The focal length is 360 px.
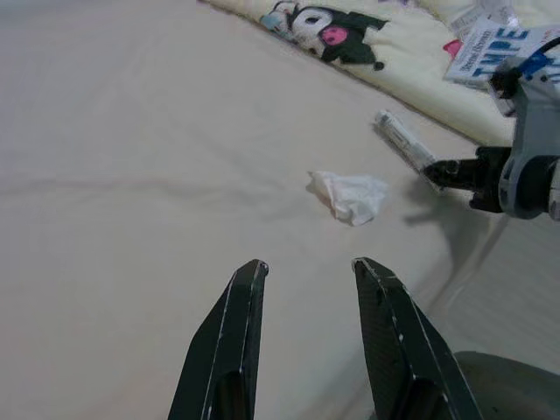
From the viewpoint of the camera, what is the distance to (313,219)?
14.34 inches

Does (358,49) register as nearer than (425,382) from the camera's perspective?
No

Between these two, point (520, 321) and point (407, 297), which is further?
point (520, 321)

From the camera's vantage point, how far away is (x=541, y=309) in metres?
0.849

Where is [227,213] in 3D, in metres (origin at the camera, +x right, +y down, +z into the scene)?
(-0.056, 0.005, 0.360)

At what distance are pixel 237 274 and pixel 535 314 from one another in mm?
1000

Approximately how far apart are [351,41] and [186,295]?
1.674 feet

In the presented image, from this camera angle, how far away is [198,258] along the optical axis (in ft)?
1.048

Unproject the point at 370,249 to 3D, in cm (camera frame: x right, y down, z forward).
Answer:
(8.6, 4.0, 34.7)

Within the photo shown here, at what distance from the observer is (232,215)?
359 mm

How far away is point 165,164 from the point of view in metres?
0.404

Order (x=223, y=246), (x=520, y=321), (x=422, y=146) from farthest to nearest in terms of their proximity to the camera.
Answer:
(x=520, y=321) > (x=422, y=146) > (x=223, y=246)

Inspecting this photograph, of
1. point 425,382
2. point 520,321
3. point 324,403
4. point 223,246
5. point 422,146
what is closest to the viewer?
point 425,382

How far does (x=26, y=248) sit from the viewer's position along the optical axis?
309 mm

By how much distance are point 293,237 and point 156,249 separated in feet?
0.418

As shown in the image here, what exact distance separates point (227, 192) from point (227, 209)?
2.5 centimetres

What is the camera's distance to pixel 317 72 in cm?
59.4

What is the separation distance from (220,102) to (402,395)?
49.0 centimetres

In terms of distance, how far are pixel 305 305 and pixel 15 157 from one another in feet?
1.174

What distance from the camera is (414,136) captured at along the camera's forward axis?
18.08 inches

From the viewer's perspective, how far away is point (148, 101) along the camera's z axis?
0.499m

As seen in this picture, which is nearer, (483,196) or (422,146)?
(483,196)

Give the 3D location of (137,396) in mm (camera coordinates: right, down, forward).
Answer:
(-97, 126, 237)
